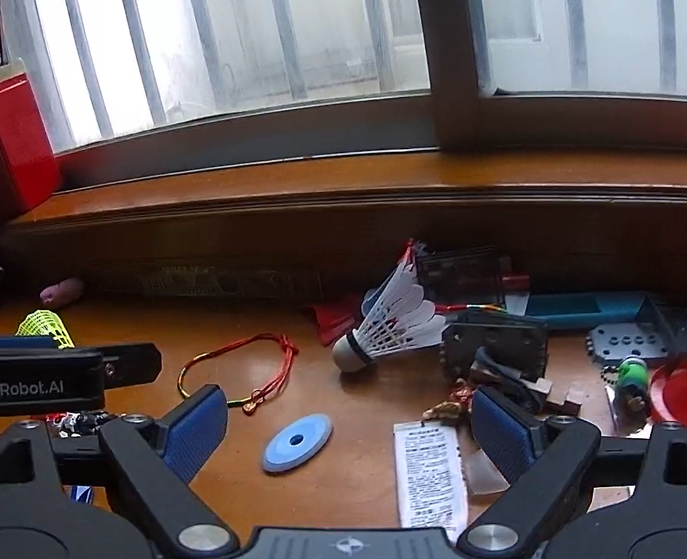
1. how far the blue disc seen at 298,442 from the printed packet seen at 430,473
~8.8 centimetres
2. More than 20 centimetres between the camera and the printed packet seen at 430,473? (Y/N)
Y
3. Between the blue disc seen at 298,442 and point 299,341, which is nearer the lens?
The blue disc seen at 298,442 is nearer the lens.
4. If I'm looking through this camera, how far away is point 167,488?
I'd say 6.7 centimetres.
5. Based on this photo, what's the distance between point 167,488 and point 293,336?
They're about 33.5 centimetres apart.
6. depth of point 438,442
I'd estimate 27.8 centimetres.
